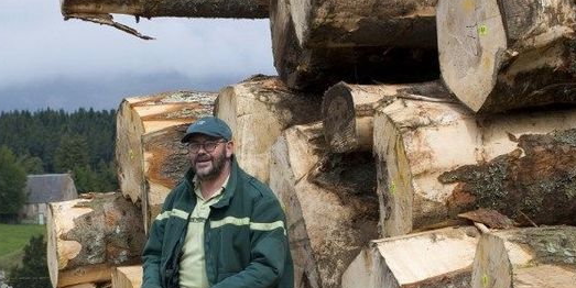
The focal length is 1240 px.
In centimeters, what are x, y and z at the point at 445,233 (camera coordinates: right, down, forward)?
(62, 35, 487)

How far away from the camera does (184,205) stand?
210 inches

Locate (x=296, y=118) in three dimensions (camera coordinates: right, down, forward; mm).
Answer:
(45, -133, 6383)

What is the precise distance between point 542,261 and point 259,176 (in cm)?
254

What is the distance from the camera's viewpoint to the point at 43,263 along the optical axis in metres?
46.6

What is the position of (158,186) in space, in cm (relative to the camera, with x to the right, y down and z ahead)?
(-72, 23, 681)

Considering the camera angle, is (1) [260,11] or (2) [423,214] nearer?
(2) [423,214]

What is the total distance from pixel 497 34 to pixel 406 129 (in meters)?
0.54

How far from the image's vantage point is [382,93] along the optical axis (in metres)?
5.50

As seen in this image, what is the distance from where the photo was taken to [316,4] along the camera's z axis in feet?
18.9

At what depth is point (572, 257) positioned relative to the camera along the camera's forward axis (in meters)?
4.12

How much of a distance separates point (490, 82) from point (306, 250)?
1.27 metres

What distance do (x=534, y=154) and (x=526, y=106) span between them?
0.20 meters

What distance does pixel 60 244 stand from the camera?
25.2 ft

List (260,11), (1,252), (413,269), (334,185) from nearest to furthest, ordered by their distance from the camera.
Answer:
(413,269), (334,185), (260,11), (1,252)

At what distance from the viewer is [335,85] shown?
5622 mm

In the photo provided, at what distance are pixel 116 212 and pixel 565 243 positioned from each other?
4093mm

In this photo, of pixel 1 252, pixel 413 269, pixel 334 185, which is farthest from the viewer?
pixel 1 252

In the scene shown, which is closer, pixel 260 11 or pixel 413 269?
pixel 413 269

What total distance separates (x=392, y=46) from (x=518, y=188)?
1277 mm

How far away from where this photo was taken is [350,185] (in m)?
5.72

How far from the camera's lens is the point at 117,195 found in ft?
25.9

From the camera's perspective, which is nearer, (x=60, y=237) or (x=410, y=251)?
(x=410, y=251)
